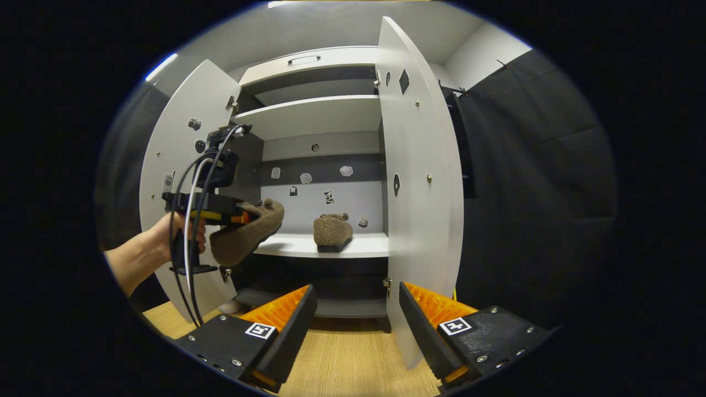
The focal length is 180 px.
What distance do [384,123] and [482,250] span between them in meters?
0.925

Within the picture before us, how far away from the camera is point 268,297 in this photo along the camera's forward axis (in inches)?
16.53

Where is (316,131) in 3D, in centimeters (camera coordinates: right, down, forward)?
(-15.0, -33.0, 64.9)

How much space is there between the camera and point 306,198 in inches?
26.84

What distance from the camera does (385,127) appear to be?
358mm

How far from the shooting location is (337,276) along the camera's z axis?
24.21 inches

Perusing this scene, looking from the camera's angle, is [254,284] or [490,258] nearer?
[254,284]

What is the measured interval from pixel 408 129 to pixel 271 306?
0.856ft

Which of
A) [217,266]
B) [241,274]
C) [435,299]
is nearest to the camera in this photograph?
[435,299]

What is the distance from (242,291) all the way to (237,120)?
2.139 ft

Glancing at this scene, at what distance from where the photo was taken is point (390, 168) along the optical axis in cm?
34.7

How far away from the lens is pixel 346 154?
0.674 metres

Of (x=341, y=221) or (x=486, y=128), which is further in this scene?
(x=486, y=128)

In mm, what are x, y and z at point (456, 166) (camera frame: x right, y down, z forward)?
(84, -34, 123)

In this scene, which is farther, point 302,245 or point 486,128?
point 486,128

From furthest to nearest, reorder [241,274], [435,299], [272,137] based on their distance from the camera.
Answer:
[272,137] > [241,274] > [435,299]

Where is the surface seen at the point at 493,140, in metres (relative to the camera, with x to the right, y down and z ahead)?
(0.755, -0.384, 0.660)

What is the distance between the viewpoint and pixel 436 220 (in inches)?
5.89

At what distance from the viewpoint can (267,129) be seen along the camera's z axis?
561mm

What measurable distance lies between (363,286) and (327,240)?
0.931 ft

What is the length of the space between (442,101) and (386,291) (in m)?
0.553

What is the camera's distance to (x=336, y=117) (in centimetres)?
54.0

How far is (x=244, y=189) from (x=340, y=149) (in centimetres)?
41.7
